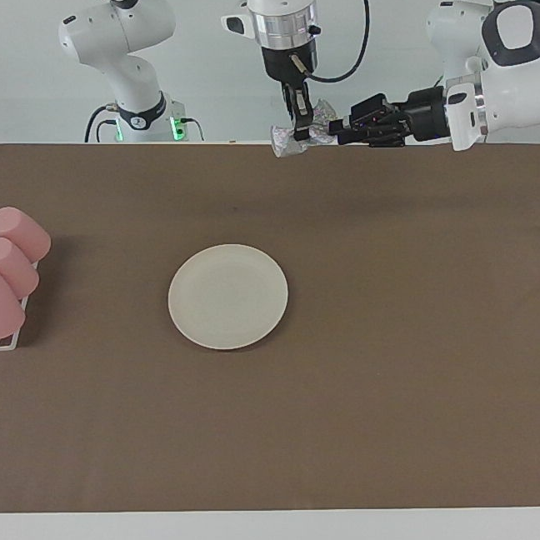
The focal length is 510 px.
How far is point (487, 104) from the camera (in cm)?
68.4
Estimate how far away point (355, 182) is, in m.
1.175
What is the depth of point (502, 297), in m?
1.005
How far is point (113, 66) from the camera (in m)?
1.145
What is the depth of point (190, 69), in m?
1.792
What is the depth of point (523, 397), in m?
0.892
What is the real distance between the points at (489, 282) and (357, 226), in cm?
29.1
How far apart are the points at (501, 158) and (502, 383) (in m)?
0.565
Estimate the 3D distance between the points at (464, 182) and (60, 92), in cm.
147.0
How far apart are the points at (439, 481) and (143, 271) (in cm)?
66.1
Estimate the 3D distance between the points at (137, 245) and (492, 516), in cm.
80.6
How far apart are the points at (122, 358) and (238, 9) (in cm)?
61.9
